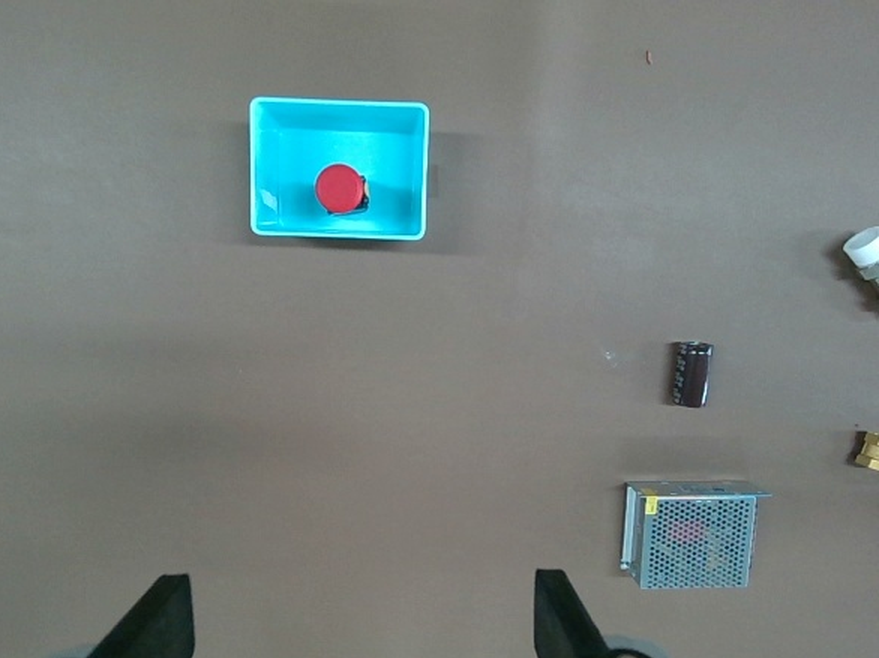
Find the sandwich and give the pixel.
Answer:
not found
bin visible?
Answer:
yep
